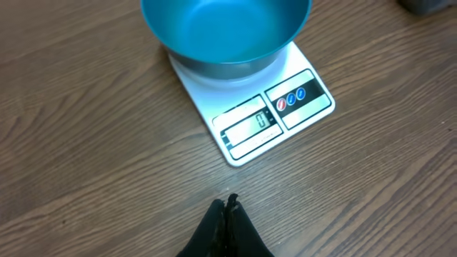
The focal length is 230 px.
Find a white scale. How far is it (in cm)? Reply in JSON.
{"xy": [258, 108], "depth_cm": 27.6}
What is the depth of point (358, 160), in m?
0.28
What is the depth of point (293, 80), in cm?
28.6
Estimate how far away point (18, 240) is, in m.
0.25
